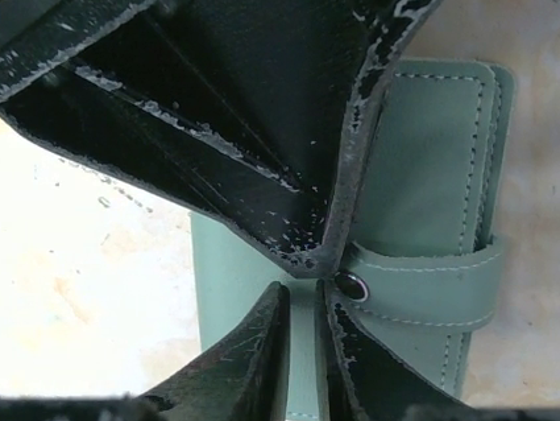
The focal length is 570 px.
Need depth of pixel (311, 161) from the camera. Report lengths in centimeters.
9.9 centimeters

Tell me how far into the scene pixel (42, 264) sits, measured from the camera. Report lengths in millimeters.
194 millimeters

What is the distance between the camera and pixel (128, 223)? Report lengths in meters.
0.178 meters

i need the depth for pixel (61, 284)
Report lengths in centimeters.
19.5 centimeters

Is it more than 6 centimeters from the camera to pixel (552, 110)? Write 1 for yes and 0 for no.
1

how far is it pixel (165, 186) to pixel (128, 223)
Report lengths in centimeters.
7.1 centimeters

